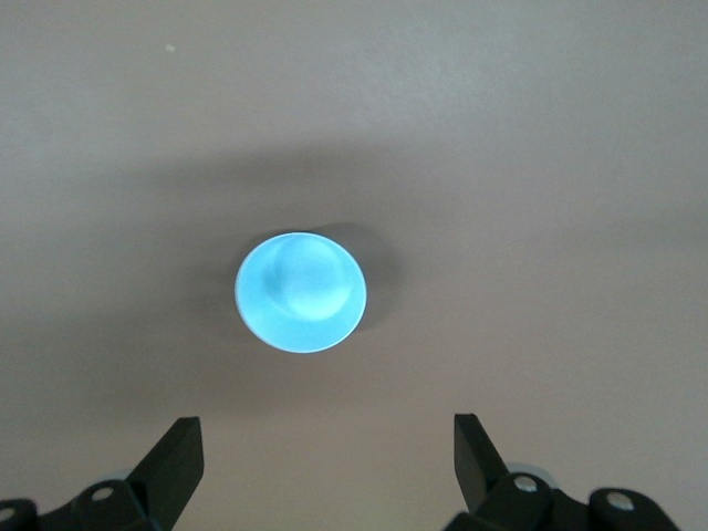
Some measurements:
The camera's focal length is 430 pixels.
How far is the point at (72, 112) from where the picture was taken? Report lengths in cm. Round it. Roughly 39 cm
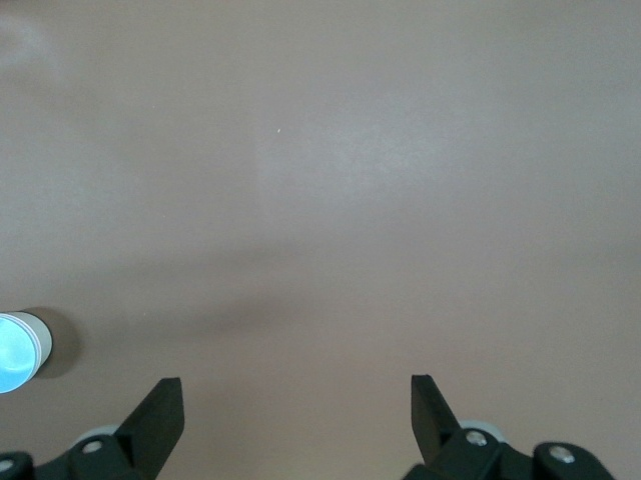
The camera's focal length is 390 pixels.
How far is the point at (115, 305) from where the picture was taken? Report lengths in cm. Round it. Roughly 64 cm
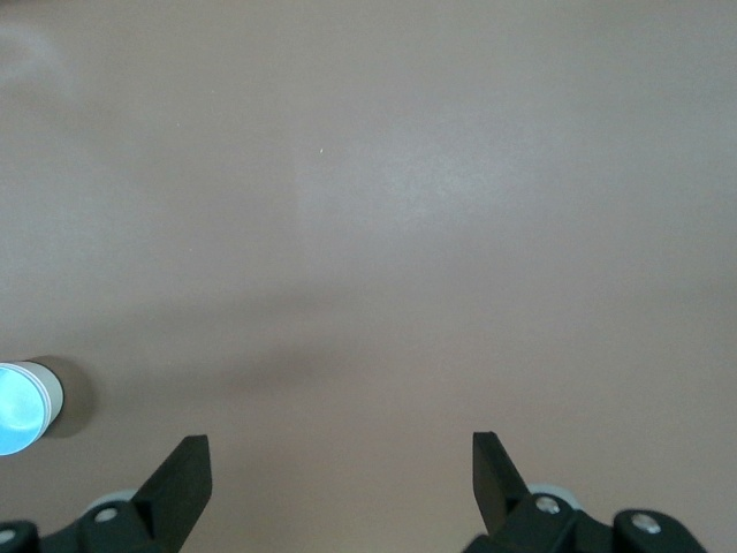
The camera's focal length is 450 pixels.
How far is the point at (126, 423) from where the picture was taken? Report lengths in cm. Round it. Roughly 65 cm
